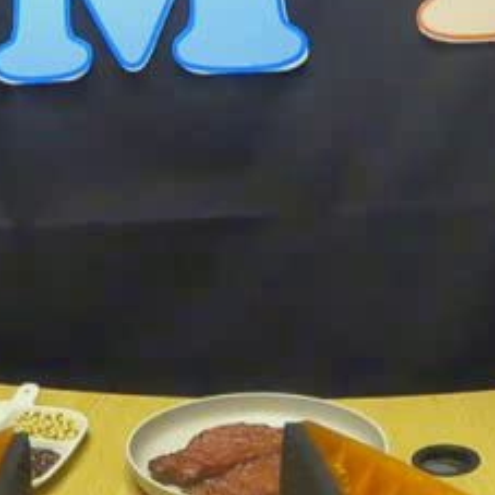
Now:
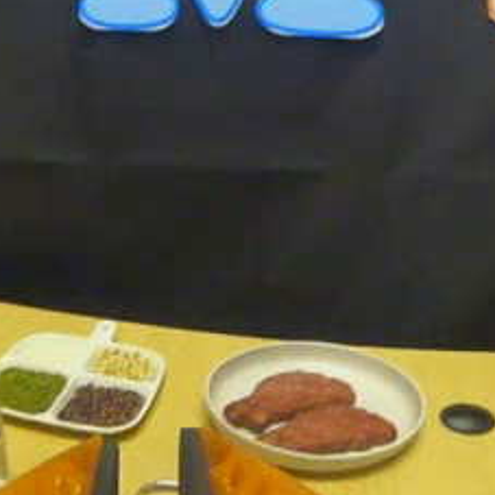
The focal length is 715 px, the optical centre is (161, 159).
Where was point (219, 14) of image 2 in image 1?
[134, 57]
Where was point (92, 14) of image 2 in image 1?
[5, 68]
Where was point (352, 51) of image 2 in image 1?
[279, 84]
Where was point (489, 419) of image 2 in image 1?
[472, 459]
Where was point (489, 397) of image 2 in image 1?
[471, 437]
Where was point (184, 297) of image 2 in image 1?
[121, 362]
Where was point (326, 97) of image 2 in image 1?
[257, 135]
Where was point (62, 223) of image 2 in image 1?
out of view
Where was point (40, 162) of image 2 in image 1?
out of view
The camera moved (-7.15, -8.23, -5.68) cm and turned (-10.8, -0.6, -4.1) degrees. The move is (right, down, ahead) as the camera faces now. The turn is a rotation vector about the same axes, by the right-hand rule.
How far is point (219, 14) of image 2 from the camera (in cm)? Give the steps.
In image 1: (134, 57)
Lens distortion: too large to triangulate
Depth: about 78.1 cm
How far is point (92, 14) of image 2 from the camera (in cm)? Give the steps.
In image 1: (5, 68)
Lens distortion: too large to triangulate
Depth: about 79.8 cm
